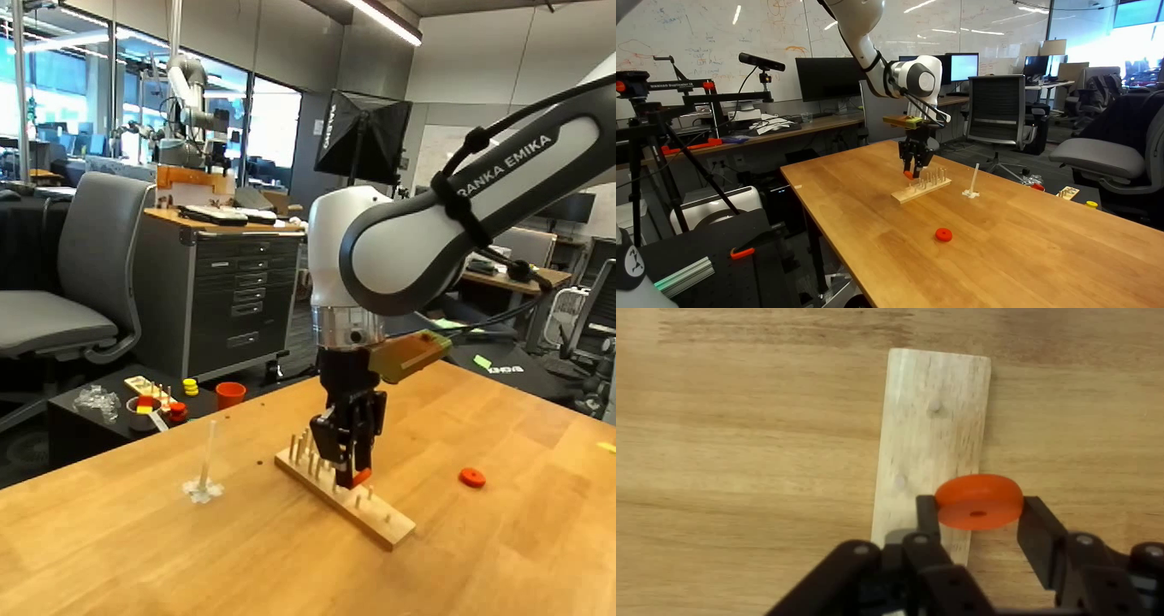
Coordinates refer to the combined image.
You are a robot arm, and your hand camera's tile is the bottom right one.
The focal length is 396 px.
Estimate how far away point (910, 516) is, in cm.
21.2
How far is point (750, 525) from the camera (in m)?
0.224
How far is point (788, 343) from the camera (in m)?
0.214
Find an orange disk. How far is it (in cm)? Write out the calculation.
Position in the image: (980, 490)
Edges: (935, 502), (1023, 502)
Size in pixels = 1023 − 935 = 88 px
True size ≈ 3.6 cm
Depth = focal length × true size / size in pixels = 396 × 3.6 / 88 = 16.2 cm
